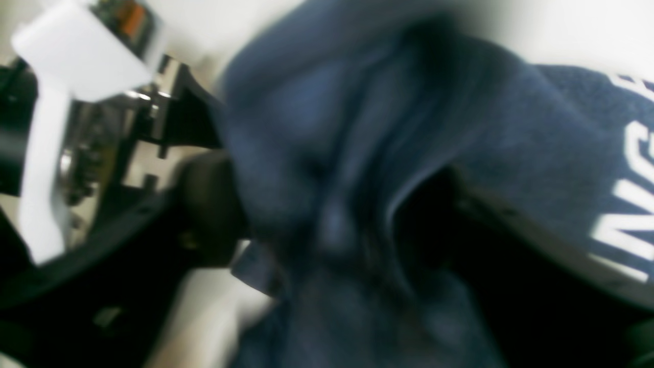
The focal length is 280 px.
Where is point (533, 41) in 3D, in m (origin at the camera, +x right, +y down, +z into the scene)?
(0.135, -0.094, 0.182)

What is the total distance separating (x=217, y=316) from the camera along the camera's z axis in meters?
0.219

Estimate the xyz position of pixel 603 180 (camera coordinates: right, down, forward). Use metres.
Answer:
(0.139, -0.002, 0.139)

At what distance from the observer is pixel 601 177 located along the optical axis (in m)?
0.139

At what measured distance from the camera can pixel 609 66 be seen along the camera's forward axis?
0.171 m

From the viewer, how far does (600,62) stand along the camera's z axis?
6.79 inches

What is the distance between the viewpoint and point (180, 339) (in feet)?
0.733

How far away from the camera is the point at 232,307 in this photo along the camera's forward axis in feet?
0.710

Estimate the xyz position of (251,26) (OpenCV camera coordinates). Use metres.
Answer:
(-0.063, -0.129, 0.229)

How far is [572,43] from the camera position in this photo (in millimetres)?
177

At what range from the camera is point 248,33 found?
22.9 centimetres

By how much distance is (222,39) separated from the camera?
0.233 meters
